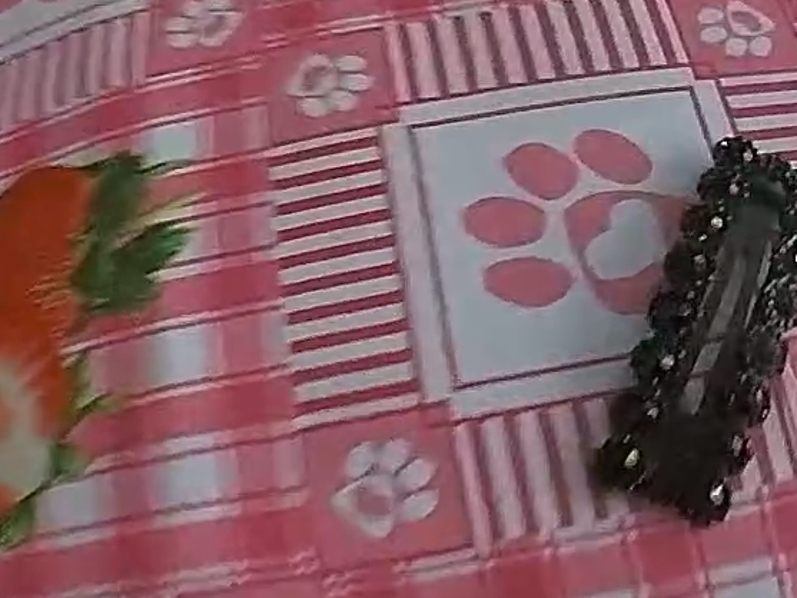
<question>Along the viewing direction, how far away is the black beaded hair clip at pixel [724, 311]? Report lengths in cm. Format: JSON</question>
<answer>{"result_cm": 16.5}</answer>
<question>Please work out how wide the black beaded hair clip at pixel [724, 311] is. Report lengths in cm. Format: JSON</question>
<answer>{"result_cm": 2.8}</answer>
